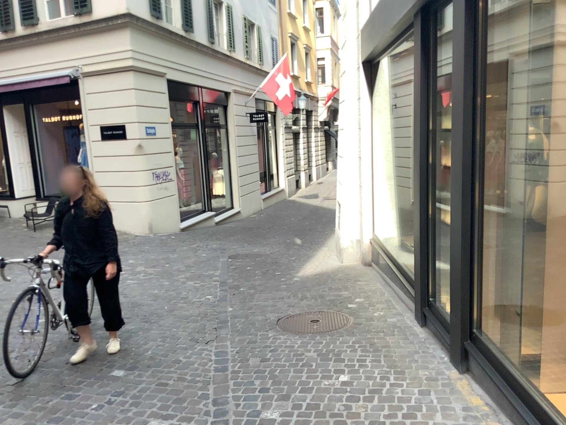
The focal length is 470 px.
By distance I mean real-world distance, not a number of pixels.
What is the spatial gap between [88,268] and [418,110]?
120 inches

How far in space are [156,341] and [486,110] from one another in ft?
10.8

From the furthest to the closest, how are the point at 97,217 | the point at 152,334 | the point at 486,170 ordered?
the point at 152,334 → the point at 97,217 → the point at 486,170

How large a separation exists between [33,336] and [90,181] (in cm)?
161

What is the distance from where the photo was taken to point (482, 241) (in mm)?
3096

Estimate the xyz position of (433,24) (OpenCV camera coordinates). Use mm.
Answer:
(1256, -1522, 3787)

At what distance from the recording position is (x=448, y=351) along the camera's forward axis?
337 centimetres

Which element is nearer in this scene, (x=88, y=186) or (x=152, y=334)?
(x=88, y=186)

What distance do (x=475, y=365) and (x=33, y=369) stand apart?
10.6 ft

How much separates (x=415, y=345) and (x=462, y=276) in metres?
0.94

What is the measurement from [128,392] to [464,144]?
9.20 feet

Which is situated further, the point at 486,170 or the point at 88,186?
the point at 88,186

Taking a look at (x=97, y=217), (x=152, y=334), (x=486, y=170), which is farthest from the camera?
(x=152, y=334)

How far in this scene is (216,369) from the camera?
361 cm

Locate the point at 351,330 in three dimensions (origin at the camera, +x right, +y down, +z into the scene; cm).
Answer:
(67, 107, 428)

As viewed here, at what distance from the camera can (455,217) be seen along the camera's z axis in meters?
3.06

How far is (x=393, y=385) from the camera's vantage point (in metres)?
3.08

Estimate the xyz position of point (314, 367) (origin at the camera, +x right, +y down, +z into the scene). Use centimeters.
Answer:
(27, 116, 350)

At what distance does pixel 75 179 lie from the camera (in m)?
3.79

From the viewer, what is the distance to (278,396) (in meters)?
3.09

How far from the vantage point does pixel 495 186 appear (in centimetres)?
311

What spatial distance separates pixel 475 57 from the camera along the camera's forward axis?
2.88 m
